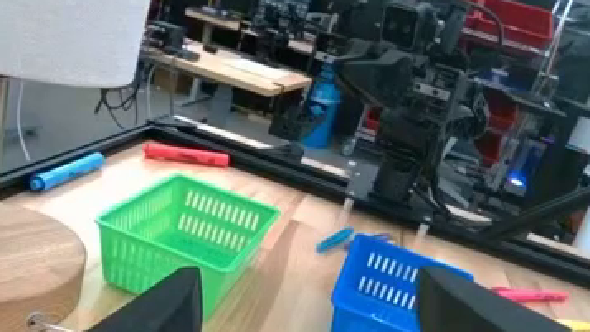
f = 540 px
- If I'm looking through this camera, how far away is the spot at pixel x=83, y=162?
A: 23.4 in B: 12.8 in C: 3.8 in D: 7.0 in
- A
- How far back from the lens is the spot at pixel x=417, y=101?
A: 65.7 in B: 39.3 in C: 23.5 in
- C
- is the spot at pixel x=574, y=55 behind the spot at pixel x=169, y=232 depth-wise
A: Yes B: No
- A
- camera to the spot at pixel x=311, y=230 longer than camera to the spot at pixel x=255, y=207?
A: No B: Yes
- B
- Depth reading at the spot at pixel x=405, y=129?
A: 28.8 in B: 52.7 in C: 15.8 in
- A
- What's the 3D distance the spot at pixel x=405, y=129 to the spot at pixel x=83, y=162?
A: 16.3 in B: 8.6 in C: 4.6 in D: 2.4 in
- A
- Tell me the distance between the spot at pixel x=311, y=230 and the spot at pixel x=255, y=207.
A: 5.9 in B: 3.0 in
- A
